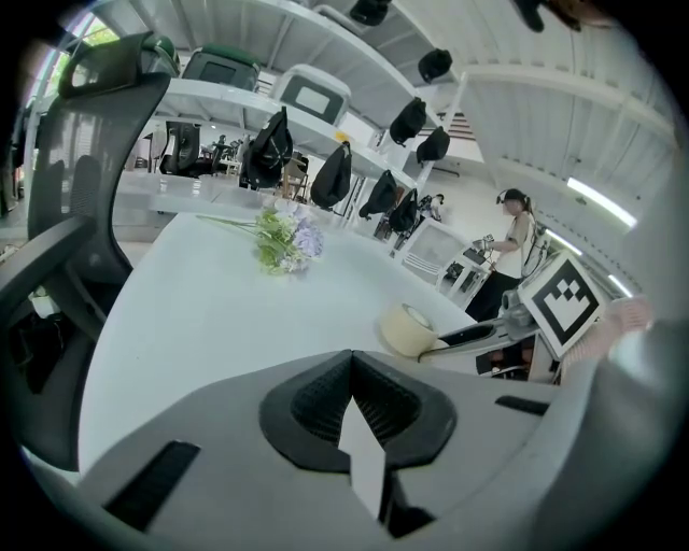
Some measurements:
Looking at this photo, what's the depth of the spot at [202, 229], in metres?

about 0.253 m

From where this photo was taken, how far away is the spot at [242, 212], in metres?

about 0.498 m

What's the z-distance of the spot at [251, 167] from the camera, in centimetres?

about 40.7 cm

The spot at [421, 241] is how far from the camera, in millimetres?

about 1077 mm

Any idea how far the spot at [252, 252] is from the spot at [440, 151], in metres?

about 1.011 m

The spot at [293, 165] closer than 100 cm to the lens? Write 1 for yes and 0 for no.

0

